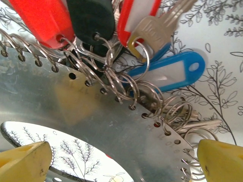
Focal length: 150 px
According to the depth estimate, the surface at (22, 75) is 0.09 m from the camera.
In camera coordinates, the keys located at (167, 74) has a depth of 0.09 m.
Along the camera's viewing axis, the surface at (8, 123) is 0.11 m out.
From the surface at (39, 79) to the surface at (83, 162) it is 0.08 m.
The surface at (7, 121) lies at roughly 0.11 m from the camera.
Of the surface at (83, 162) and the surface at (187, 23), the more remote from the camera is the surface at (83, 162).
